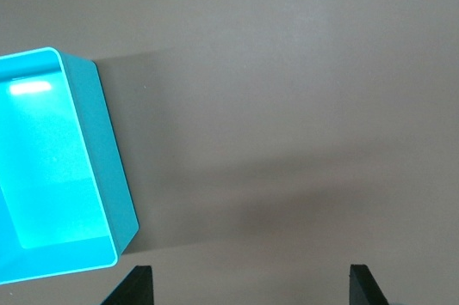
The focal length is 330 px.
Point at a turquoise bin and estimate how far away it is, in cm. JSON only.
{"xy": [65, 214], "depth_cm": 58.5}
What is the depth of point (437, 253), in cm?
58.6
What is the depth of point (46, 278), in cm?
61.3
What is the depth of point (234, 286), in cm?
60.7
